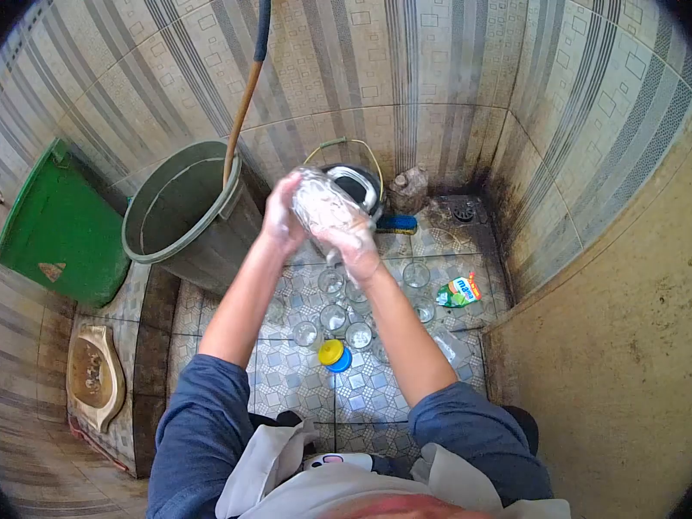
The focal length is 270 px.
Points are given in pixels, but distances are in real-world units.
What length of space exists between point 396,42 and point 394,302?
22.06 inches

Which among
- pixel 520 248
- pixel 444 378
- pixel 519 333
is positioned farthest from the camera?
pixel 520 248

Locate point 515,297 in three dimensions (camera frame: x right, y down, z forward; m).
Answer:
(0.518, 0.111, 0.686)

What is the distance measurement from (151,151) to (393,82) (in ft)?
2.580

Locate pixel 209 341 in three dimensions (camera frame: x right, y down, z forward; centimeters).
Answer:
(-19.3, 11.5, 32.7)

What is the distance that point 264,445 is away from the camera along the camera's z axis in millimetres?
201

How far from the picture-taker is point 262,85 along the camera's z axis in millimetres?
541

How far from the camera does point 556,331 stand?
0.312 m

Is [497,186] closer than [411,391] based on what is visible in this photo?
No

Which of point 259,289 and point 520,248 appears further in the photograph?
point 520,248

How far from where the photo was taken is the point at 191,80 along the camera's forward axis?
0.479m

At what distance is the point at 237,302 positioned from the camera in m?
0.337

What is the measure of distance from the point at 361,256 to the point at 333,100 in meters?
0.513

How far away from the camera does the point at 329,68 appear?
510 mm

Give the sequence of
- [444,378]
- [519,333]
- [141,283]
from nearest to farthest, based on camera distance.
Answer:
1. [444,378]
2. [519,333]
3. [141,283]

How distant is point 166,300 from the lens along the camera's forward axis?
0.858 m

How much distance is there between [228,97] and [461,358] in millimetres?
960

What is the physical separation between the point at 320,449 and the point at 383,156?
0.893m

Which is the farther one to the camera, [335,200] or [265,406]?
[265,406]

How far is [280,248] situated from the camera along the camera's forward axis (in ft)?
1.163

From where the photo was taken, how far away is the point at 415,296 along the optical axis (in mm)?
729

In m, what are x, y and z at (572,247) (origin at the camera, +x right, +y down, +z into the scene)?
(0.476, -0.029, 0.408)

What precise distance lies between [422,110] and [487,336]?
24.62 inches
